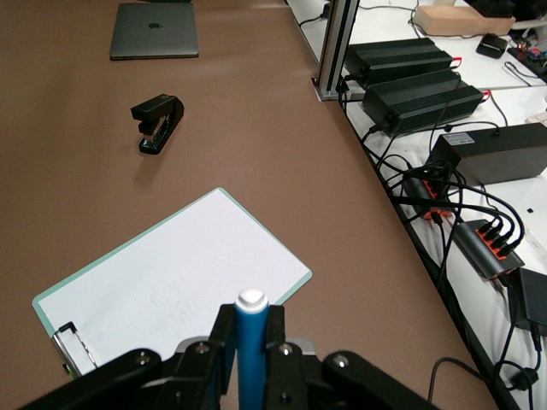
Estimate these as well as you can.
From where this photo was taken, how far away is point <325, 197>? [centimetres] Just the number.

58.0

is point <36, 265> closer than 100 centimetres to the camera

yes

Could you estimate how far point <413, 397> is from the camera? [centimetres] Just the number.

9.4

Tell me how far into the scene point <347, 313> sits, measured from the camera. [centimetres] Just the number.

45.3

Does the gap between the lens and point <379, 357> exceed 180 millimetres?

yes

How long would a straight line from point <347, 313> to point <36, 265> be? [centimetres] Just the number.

43.9

